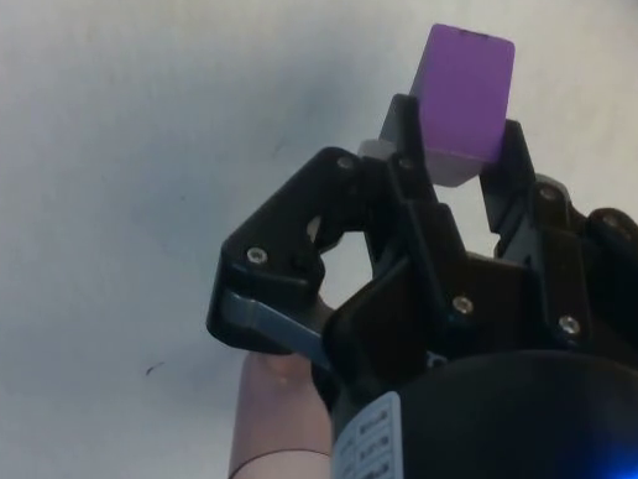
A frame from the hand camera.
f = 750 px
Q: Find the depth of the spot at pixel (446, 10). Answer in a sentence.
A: The picture puts the spot at pixel (446, 10) at a depth of 327 millimetres.
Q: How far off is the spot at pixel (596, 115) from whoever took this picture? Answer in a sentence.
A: The spot at pixel (596, 115) appears at a camera distance of 357 millimetres.
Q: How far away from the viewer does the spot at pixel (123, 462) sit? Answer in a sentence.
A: The camera sees the spot at pixel (123, 462) at a depth of 505 millimetres.
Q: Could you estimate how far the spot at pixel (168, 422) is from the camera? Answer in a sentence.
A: The estimated depth of the spot at pixel (168, 422) from the camera is 483 millimetres.
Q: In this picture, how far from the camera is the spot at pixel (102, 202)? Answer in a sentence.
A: From the lens, the spot at pixel (102, 202) is about 383 millimetres away.
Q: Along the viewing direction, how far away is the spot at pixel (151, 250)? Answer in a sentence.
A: The picture puts the spot at pixel (151, 250) at a depth of 401 millimetres.
